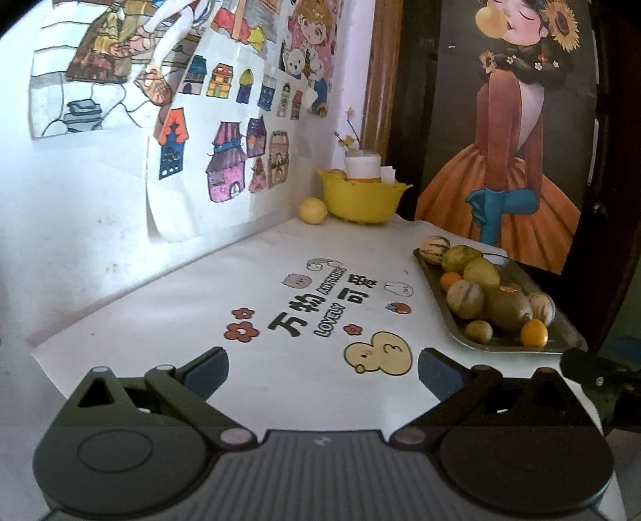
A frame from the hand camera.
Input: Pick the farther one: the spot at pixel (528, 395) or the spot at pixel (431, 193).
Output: The spot at pixel (431, 193).
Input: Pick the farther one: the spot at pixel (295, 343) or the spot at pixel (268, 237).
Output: The spot at pixel (268, 237).
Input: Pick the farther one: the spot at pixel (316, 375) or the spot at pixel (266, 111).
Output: The spot at pixel (266, 111).
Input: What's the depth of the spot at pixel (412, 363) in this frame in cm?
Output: 24.8 cm.
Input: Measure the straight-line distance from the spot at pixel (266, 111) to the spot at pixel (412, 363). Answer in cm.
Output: 41.5 cm.
